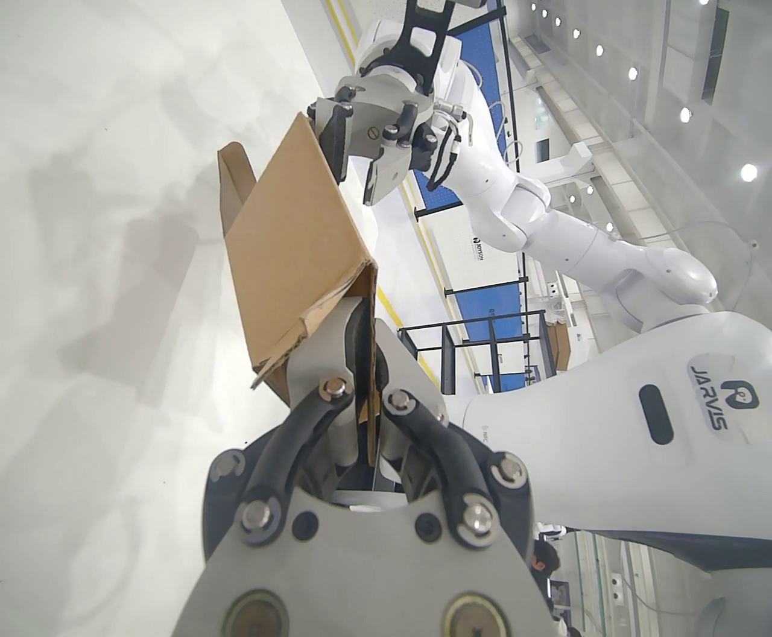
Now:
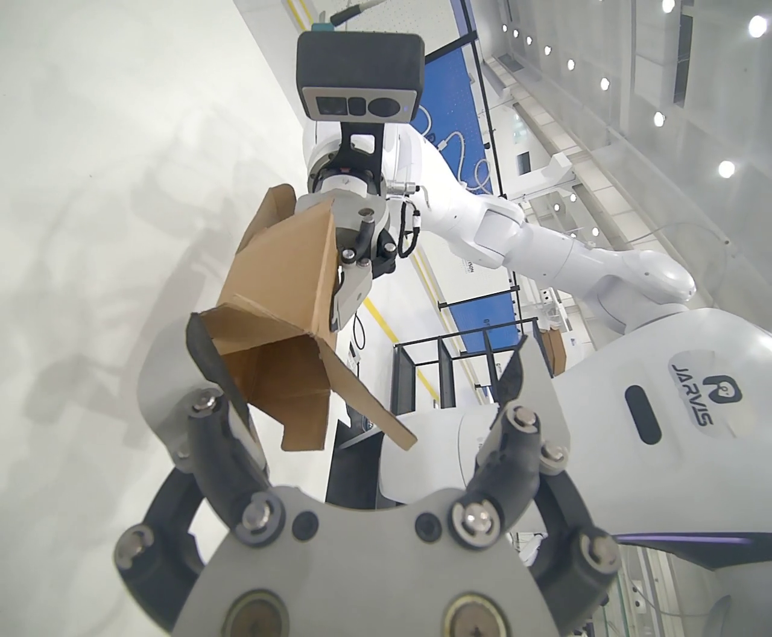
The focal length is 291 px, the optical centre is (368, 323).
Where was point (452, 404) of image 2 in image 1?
[452, 391]
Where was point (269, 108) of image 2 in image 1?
[289, 71]
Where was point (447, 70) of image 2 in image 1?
[473, 45]
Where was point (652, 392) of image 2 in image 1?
[667, 392]
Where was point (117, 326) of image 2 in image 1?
[129, 290]
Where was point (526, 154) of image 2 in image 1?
[545, 141]
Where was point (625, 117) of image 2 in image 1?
[650, 110]
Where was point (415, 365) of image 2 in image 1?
[417, 350]
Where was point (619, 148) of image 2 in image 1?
[642, 142]
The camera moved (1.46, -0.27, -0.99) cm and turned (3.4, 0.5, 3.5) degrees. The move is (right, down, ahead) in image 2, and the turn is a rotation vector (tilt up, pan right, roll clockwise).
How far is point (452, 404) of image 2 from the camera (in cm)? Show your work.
Same point in image 1: (452, 391)
Lens distortion: small
Without the rotation = (452, 391) rotated by (-3.4, -0.5, -3.5) degrees = (455, 404)
Parallax in x = 455 - 452 = 3 px, too small to triangulate
Depth by eye: about 202.3 cm
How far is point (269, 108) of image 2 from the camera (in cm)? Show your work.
Same point in image 1: (289, 71)
Lens distortion: too large to triangulate
Depth by eye: about 45.0 cm
